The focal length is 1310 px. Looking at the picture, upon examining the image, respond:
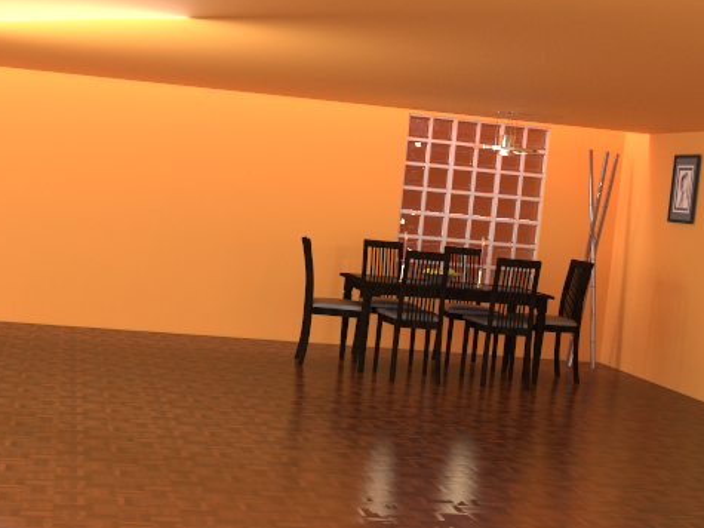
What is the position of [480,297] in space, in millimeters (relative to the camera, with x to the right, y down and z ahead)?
(811, 211, 8302)

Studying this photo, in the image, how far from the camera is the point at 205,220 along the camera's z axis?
930 cm

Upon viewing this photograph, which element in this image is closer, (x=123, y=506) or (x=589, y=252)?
(x=123, y=506)

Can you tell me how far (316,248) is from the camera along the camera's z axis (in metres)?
9.49

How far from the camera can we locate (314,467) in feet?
17.4

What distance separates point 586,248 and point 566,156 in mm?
721

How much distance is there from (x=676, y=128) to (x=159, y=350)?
363cm

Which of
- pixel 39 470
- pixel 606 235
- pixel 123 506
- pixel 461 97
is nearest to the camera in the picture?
pixel 123 506

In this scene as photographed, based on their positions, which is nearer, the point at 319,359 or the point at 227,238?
the point at 319,359

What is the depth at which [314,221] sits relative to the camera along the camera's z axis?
9468 mm

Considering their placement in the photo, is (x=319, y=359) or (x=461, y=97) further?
(x=319, y=359)

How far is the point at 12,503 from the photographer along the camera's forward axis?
14.1ft

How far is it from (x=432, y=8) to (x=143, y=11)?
127 cm

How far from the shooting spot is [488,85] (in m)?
6.69

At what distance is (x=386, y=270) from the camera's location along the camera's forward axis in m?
9.07

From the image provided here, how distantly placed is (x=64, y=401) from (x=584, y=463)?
2.46 meters

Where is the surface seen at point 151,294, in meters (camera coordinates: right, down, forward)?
(-1.42, 0.22, 9.26)

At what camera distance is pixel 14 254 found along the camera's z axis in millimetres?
9046

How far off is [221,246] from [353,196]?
40.2 inches

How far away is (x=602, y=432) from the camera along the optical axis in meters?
6.83

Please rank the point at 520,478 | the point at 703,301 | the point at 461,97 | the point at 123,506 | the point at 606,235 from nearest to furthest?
the point at 123,506, the point at 520,478, the point at 461,97, the point at 703,301, the point at 606,235

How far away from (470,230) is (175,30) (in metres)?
4.64

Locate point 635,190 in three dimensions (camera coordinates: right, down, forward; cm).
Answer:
(206, -53, 966)
